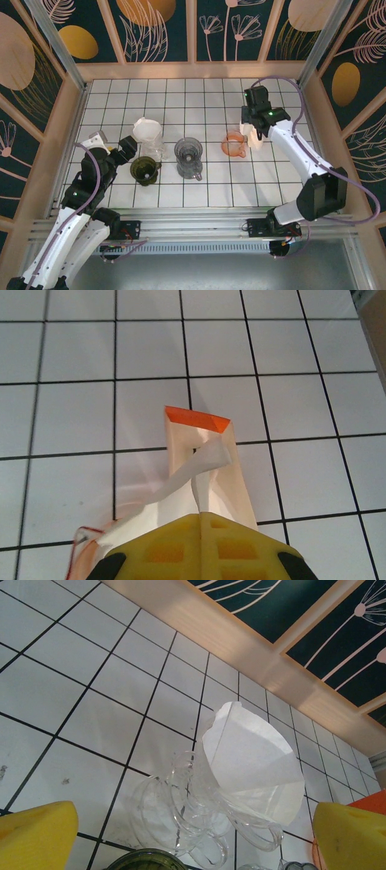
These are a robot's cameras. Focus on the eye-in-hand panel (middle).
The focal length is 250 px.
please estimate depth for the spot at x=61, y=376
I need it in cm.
The camera is 32.9cm from the spot at x=61, y=376.
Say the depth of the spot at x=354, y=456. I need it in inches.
Looks like 12.9in.
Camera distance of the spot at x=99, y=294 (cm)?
The spot at x=99, y=294 sits about 37.6cm away.
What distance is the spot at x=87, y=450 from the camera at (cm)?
Its depth is about 30.1cm.
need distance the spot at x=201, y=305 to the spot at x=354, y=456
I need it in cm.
31.6cm
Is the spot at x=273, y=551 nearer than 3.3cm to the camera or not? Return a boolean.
False
